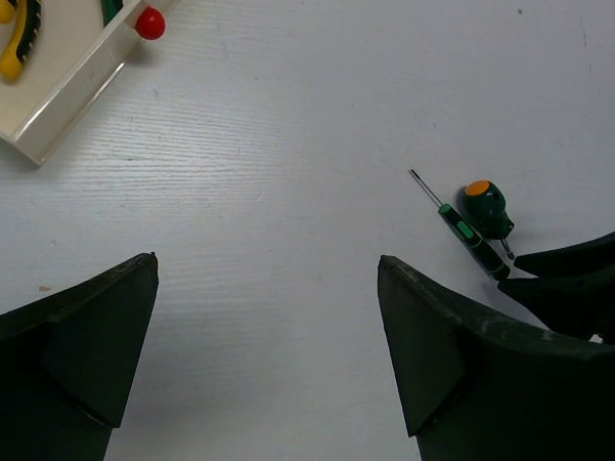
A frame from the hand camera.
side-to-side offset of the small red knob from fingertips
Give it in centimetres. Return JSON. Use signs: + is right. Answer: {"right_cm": -7.8}
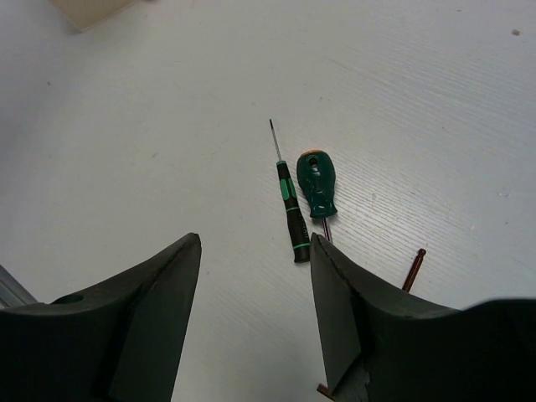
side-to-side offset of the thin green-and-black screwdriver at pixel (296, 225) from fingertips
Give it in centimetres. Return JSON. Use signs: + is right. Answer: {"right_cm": 3.1}
